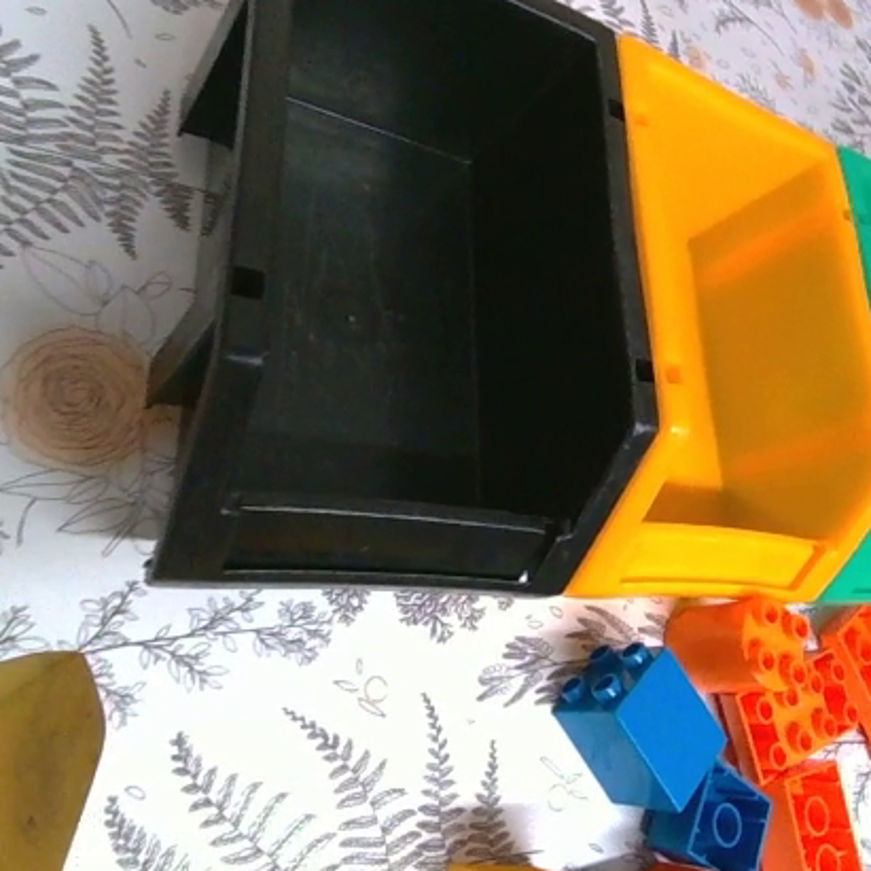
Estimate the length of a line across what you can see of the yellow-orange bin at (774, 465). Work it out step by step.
Physical span: about 18.0 cm
Edge pixels: (732, 595), (776, 118)
Apparent span = sqrt((776 - 732)^2 + (595 - 118)^2) = 479 px
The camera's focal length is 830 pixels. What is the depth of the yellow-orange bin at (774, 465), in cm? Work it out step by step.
Depth = focal length * physical span / apparent span = 830 * 18.0 / 479 = 31.2 cm
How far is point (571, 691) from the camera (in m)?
0.267
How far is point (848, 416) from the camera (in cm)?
30.5
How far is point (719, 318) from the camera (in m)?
0.362
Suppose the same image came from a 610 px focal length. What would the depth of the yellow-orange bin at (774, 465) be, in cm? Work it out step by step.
Depth = focal length * physical span / apparent span = 610 * 18.0 / 479 = 22.9 cm
